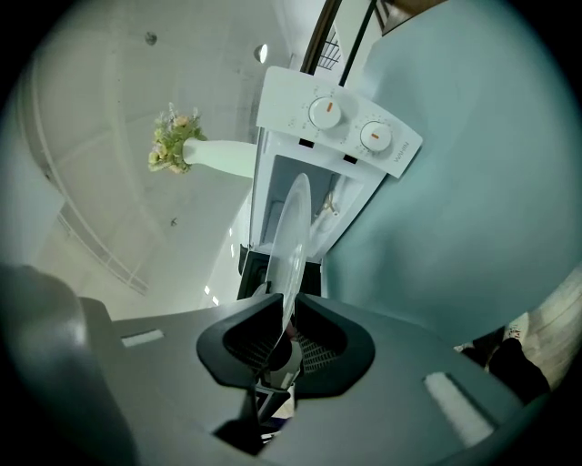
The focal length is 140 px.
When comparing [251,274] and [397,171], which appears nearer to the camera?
[397,171]

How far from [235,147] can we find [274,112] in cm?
21.6

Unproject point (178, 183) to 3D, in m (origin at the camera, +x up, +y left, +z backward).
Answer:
(0.973, 2.494, -2.464)

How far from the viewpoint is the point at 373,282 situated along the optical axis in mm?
215

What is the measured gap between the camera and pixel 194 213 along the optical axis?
3.02 m

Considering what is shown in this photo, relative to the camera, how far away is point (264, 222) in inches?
13.75

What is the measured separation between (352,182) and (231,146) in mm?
311

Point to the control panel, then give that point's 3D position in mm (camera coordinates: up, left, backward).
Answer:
[351, 127], at (133, -80, -151)

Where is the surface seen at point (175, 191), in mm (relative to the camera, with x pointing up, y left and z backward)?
(778, 2528, -2413)

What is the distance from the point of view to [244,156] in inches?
12.61

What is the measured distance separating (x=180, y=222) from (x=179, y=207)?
0.34m

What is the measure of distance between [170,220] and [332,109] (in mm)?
3506

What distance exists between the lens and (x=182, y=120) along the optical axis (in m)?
0.26

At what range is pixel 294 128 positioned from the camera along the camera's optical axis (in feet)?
0.53

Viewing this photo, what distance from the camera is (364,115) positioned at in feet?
0.45

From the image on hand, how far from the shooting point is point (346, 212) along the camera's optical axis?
0.30 m

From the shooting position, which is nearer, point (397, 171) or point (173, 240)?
point (397, 171)

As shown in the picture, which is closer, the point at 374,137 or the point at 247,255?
the point at 374,137
